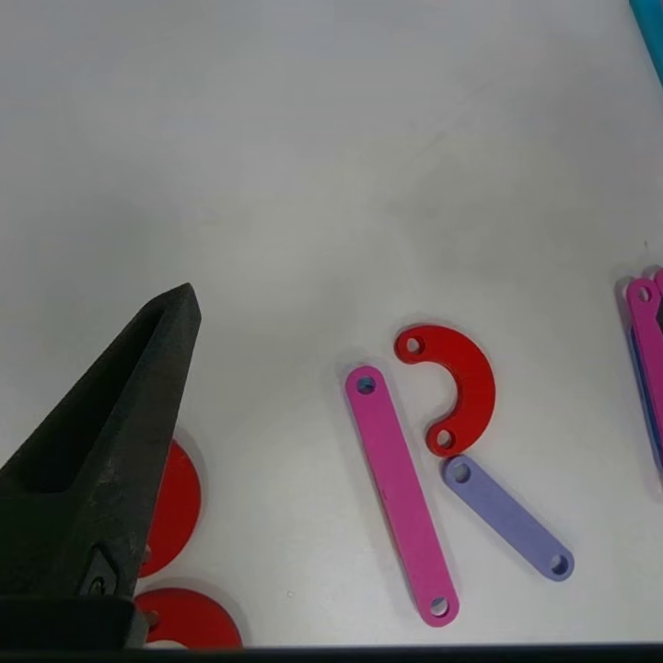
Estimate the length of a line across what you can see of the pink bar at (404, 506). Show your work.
Physical size ≈ 13.2 cm
Opposite edges: (359, 368), (444, 625)
Apparent size = √((444 − 359)² + (625 − 368)²) = 271 px
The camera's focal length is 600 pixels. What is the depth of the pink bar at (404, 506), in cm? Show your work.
Distance from the camera = focal length × physical size ÷ apparent size = 600 × 13.2 ÷ 271 = 29.2 cm
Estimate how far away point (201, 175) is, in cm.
30.5
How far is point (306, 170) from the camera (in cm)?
31.8
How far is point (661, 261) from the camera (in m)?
0.354
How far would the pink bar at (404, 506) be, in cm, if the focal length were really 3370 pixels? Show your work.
Distance from the camera = focal length × physical size ÷ apparent size = 3370 × 13.2 ÷ 271 = 164.1 cm
